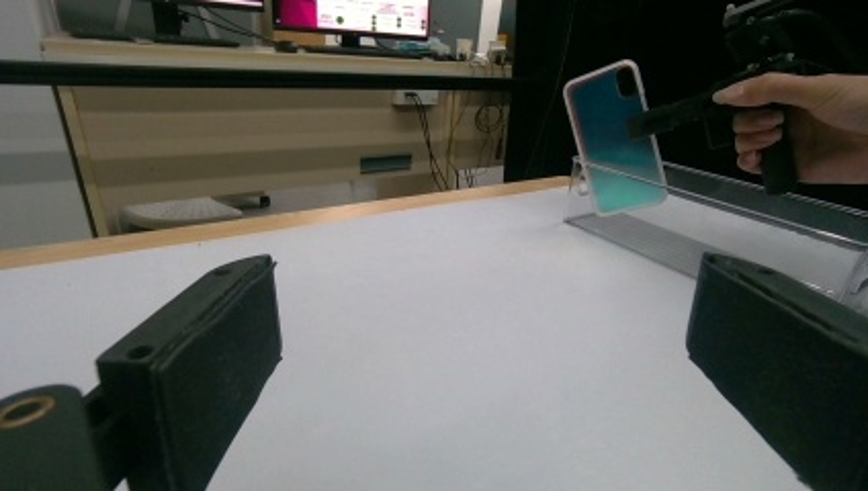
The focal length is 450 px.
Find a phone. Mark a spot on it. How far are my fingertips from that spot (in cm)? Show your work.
Where the fingertips would meet: pixel (472, 274), depth ≈ 11.4 cm
Phone: pixel (604, 95), depth ≈ 44.4 cm
Forward = object depth − fingertip depth = 44.4 − 11.4 = 33.0 cm
Right of the fingertips ≈ 16.1 cm
Down from the fingertips ≈ -15.9 cm
Straight-line distance = √(forward² + right² + down²) = √(33.0² + 16.1² + (-15.9)²) = 40.0 cm
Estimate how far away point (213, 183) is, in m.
1.33
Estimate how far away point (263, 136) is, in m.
1.36
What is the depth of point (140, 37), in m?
1.22
